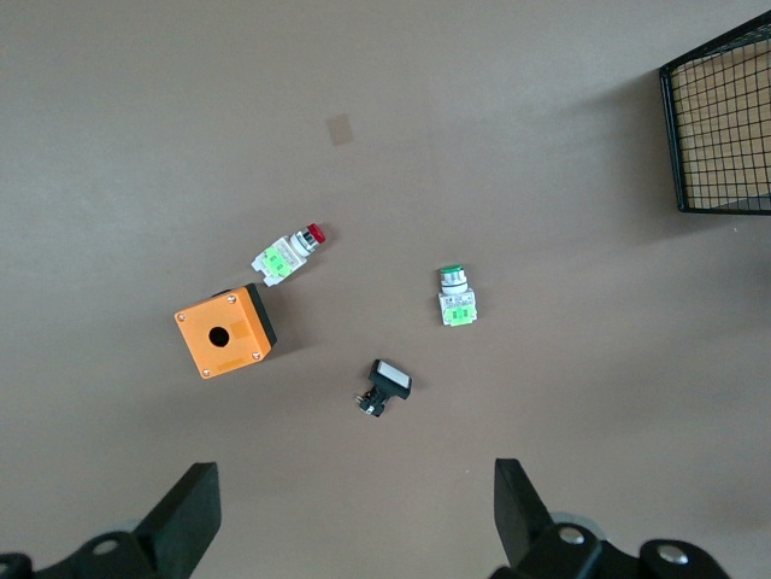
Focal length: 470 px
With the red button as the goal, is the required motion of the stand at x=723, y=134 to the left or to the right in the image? Left.
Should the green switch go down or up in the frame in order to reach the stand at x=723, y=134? Up.
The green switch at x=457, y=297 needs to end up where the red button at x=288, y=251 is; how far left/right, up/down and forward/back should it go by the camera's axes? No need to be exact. Left: 18 centimeters, up: 5 centimeters, back: 1 centimeter.
